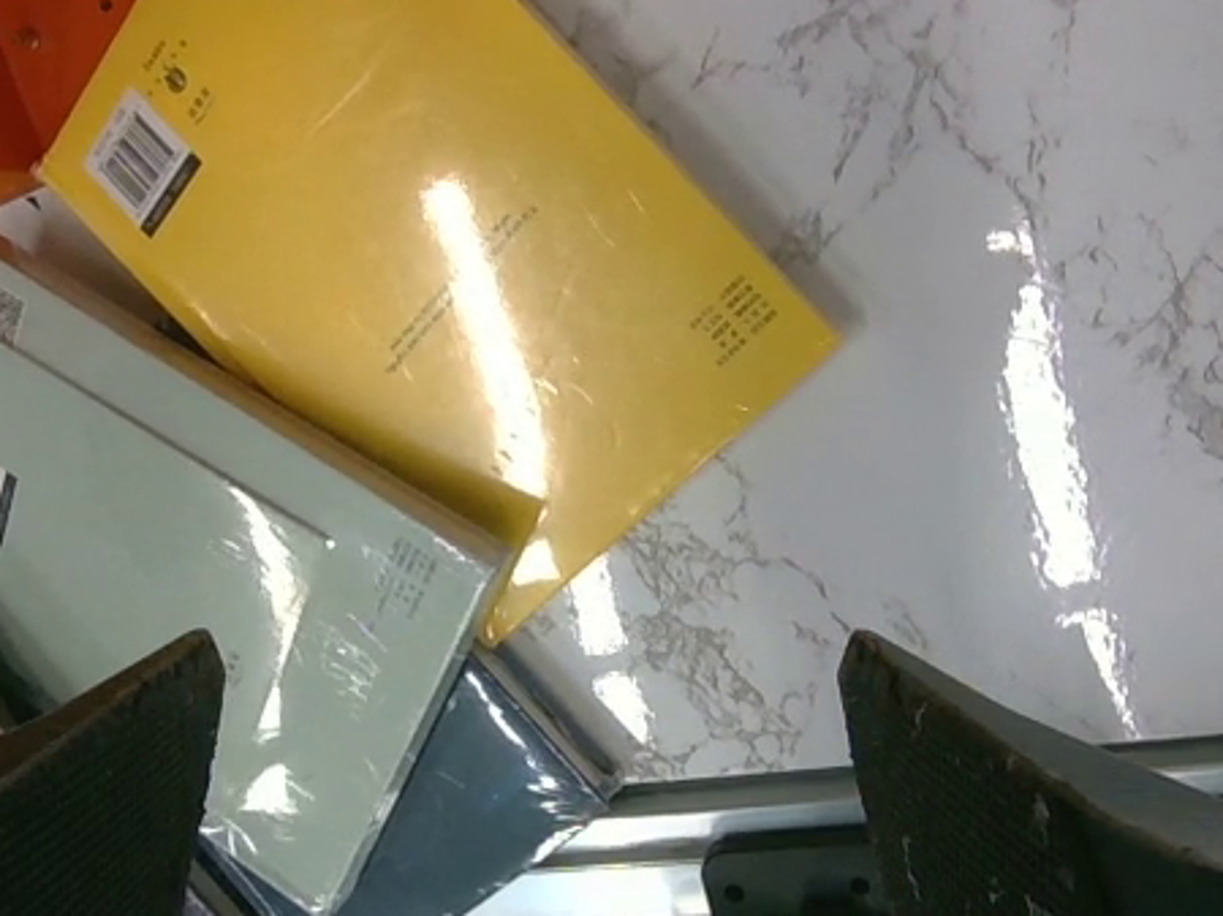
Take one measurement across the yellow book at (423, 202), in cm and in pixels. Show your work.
True size ≈ 14.1 cm
Endpoints: (245, 376), (572, 58)
Size in the image = sqrt((572 - 245)^2 + (376 - 58)^2) = 456 px
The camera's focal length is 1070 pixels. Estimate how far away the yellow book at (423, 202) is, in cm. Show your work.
Depth = focal length * true size / size in the image = 1070 * 14.1 / 456 = 33.1 cm
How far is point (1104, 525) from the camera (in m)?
0.290
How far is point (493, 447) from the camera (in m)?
0.322
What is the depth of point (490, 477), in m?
0.325
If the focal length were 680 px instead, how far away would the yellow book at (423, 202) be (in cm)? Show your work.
Depth = focal length * true size / size in the image = 680 * 14.1 / 456 = 21.0 cm
